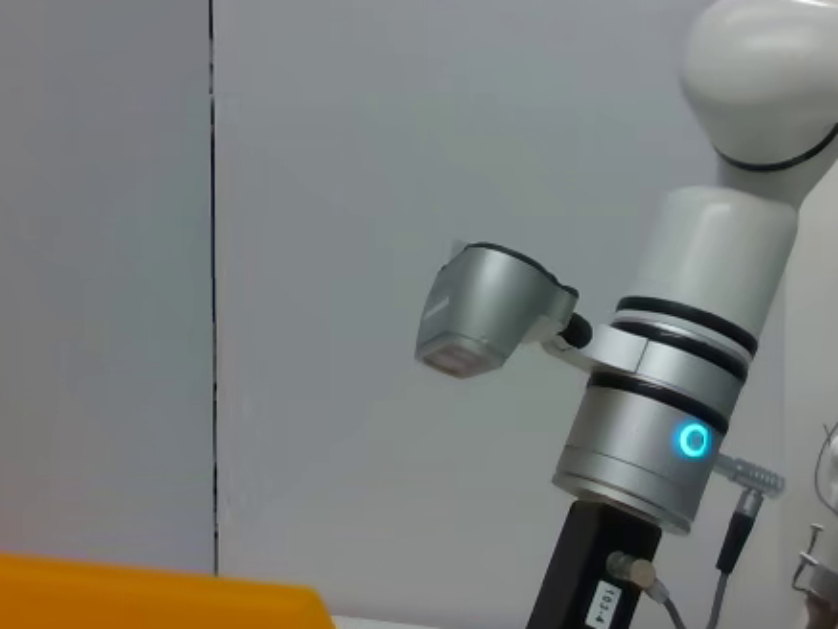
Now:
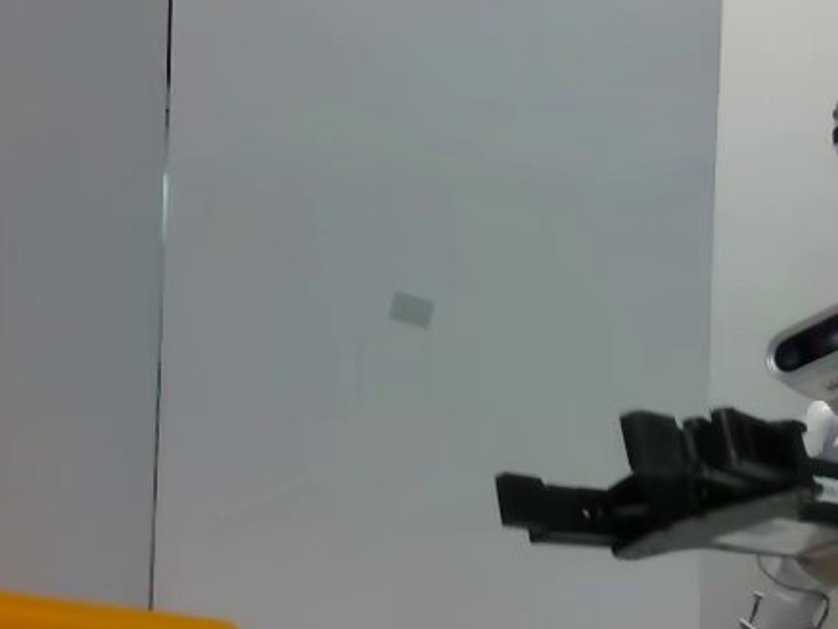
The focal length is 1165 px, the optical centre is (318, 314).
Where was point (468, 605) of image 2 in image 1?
[539, 555]
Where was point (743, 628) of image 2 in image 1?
[803, 560]
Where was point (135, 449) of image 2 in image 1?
[193, 411]
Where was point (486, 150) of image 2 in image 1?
[542, 88]
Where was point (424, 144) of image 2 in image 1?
[477, 85]
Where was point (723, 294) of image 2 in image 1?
hidden
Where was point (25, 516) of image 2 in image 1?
[90, 484]
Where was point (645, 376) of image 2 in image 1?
hidden
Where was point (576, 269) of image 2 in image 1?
[640, 208]
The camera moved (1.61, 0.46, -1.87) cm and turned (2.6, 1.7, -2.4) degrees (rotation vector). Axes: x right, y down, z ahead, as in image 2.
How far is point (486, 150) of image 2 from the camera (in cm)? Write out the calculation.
Match in image 1: (542, 88)
Lens distortion: small
Without the rotation = (542, 88) rotated by (-2.6, -1.7, 2.4) degrees = (513, 152)
Parallax in x = 513 - 486 = 27 px
Pixels from centre = 513 - 318 = 195 px
Depth = (focal length * move right - pixels from centre * move ahead) / parallax = (1165 * 1.61 - 195 * (-1.87)) / 27 = (1875.65 - (-364.65)) / 27 = 2240.3 / 27 = 83.0 cm
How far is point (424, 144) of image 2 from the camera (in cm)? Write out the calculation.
Match in image 1: (477, 85)
Lens distortion: small
Without the rotation = (477, 85) rotated by (-2.6, -1.7, 2.4) degrees = (449, 146)
Parallax in x = 449 - 424 = 25 px
Pixels from centre = 449 - 318 = 131 px
Depth = (focal length * move right - pixels from centre * move ahead) / parallax = (1165 * 1.61 - 131 * (-1.87)) / 25 = (1875.65 - (-244.97)) / 25 = 2120.62 / 25 = 84.8 cm
